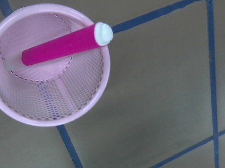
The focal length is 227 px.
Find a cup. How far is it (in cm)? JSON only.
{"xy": [3, 103], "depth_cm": 16.1}
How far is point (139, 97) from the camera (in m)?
0.317
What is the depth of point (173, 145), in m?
0.376
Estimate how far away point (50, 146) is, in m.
0.303
